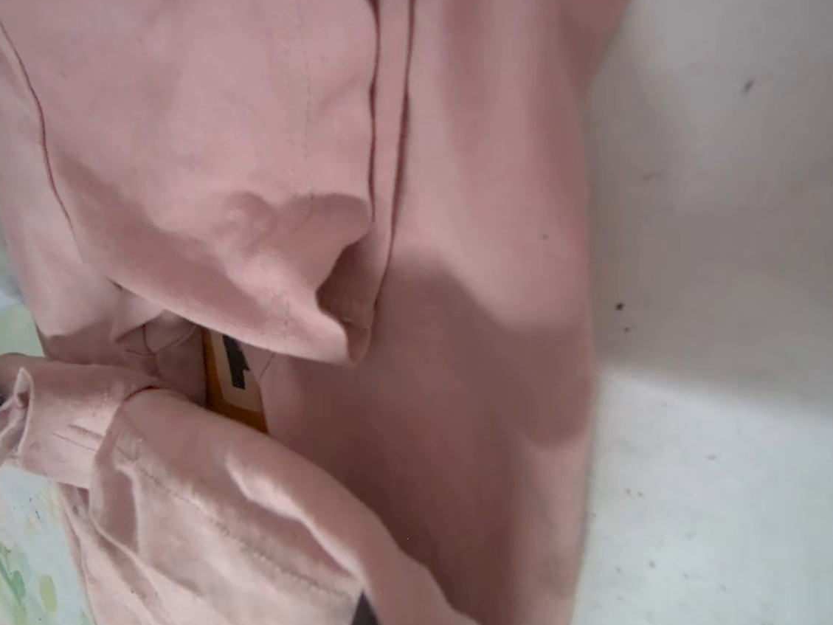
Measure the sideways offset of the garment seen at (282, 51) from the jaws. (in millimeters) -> 22 left
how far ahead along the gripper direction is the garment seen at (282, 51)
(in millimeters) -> 57
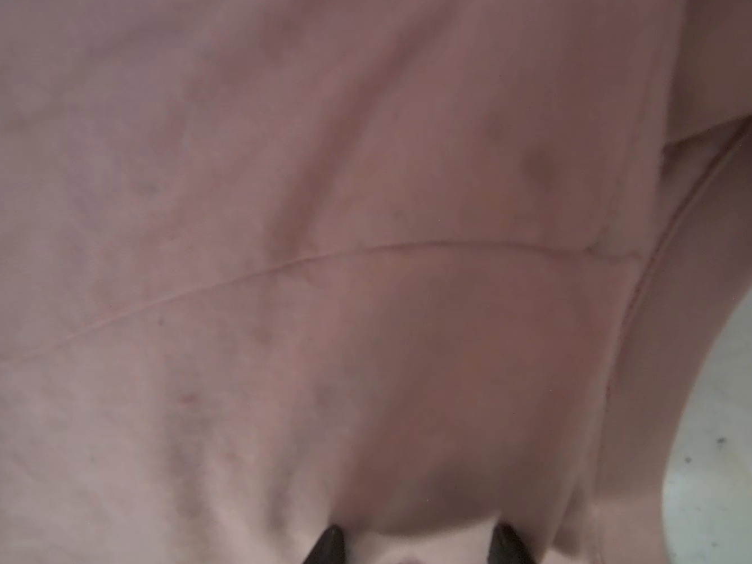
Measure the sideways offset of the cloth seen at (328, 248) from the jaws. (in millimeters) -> 18 left
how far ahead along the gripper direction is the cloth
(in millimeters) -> 19
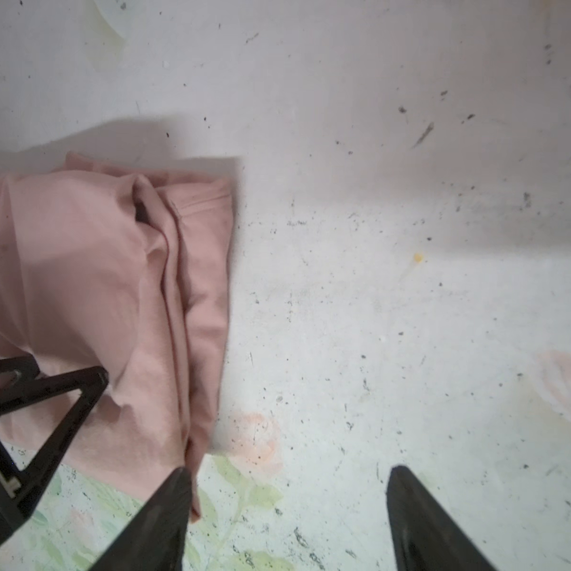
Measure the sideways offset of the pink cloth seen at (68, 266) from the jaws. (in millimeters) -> 138 left
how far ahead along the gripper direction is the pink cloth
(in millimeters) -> 130
